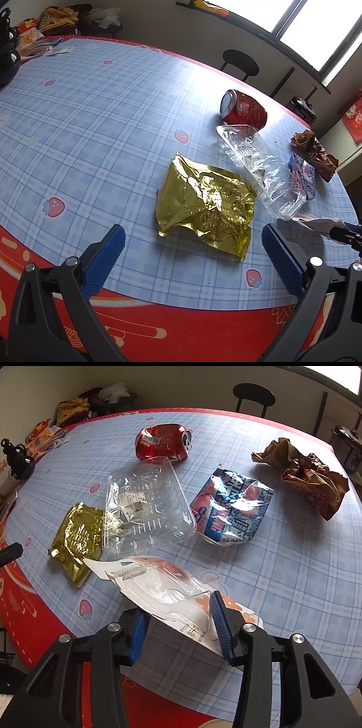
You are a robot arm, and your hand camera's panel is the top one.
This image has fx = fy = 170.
Input: Please identify which of the crumpled gold foil bag at 206,204 and the black stool at 240,62 is nearest the camera.
Output: the crumpled gold foil bag
Input: Order the spot at pixel 53,181 and the blue plaid cloth at 82,125 by distance to the camera: which is closest?
Output: the spot at pixel 53,181
Input: So how far away from us is the spot at pixel 147,78 in this picture? Use centimeters.
Output: around 33.1 centimetres
Input: Checking: how far is the spot at pixel 115,125 from my camera right now? Use centimeters.
Output: around 23.7 centimetres
Input: From the camera, how far is the spot at pixel 128,277? Use centimeters.
Output: around 14.7 centimetres
Input: Measure the straight-line distance from the black stool at 240,62 to the spot at pixel 213,132. Use centimeters.
Output: around 85.4 centimetres
Input: Can you tell how far the spot at pixel 122,225 is from the camera? Use centimeters.
Output: around 17.3 centimetres
Input: what depth is the spot at pixel 213,132 at
Use centimeters.
Output: around 29.6 centimetres
